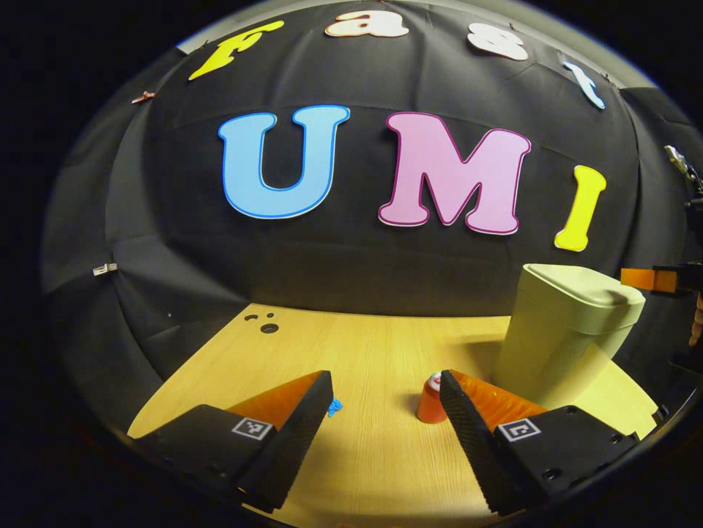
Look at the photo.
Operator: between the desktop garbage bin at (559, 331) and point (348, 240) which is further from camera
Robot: point (348, 240)
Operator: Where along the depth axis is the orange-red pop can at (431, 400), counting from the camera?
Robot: approximately 283 millimetres
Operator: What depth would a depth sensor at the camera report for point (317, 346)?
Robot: approximately 549 millimetres
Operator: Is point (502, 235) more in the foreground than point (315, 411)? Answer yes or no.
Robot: no
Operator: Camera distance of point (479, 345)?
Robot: approximately 522 millimetres
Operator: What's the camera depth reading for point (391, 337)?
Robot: approximately 590 millimetres
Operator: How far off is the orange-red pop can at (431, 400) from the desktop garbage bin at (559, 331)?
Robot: approximately 222 millimetres
